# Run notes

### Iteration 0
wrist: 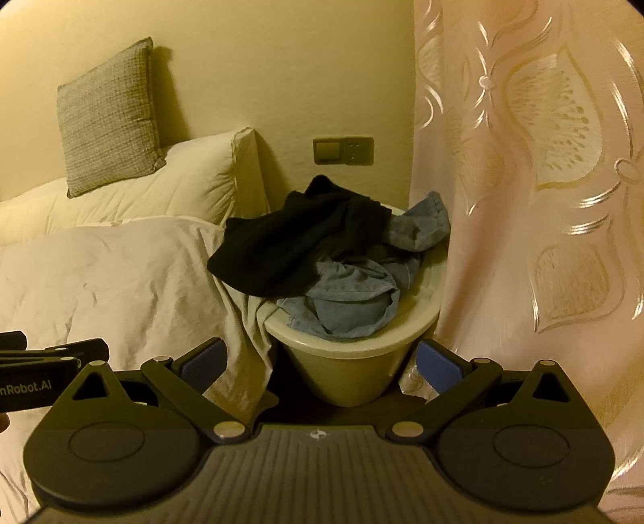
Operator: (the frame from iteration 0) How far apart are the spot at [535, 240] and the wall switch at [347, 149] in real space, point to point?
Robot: 0.679 m
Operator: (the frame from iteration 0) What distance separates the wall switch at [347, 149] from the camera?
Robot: 0.826 m

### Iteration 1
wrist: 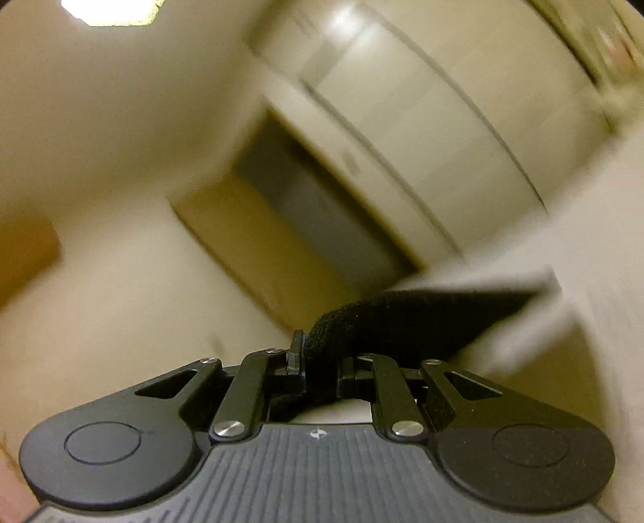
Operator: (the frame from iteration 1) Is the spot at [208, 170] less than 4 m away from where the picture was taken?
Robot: yes

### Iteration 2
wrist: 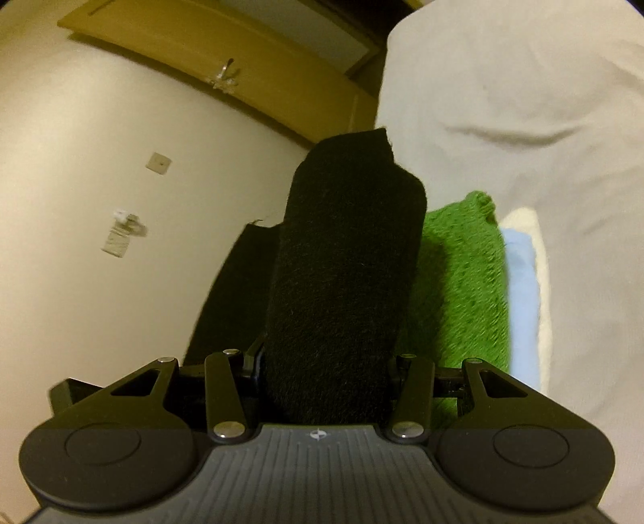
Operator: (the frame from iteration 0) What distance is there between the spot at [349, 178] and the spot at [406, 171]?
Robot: 0.178 m
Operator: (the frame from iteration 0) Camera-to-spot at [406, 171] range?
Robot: 0.857 m
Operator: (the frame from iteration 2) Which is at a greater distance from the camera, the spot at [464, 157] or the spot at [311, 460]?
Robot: the spot at [464, 157]
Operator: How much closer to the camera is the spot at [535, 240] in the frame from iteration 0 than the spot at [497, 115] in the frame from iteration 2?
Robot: 0.072 m
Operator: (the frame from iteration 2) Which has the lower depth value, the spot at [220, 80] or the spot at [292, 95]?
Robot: the spot at [220, 80]
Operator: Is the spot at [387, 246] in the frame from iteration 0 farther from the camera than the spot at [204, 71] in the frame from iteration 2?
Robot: no
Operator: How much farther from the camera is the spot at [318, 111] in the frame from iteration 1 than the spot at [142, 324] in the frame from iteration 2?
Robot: 1.107 m
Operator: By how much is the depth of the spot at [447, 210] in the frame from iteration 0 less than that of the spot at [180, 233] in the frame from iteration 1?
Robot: 1.668 m
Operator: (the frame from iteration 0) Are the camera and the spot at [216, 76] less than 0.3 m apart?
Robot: no
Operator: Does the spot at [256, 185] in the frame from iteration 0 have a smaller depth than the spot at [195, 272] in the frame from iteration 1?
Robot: yes
